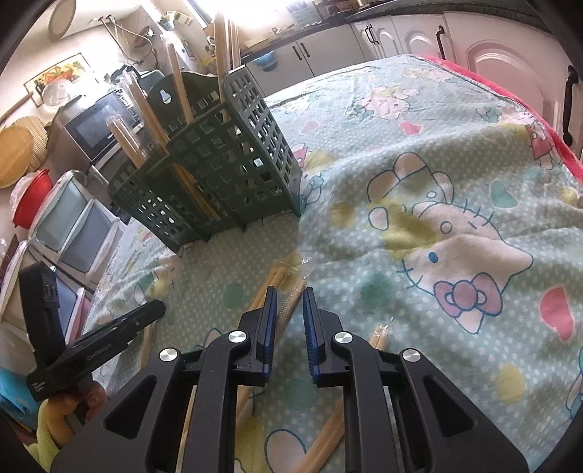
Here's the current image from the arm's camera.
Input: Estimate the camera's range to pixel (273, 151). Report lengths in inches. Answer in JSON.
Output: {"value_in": 6.5}
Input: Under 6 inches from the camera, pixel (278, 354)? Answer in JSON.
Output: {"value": true}
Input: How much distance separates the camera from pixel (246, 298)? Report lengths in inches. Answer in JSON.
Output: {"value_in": 6.2}
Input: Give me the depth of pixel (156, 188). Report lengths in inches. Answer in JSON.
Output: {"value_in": 6.9}
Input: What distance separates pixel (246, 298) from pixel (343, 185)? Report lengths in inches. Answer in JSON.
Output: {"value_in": 4.5}
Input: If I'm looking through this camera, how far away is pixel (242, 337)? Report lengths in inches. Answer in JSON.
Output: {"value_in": 3.0}
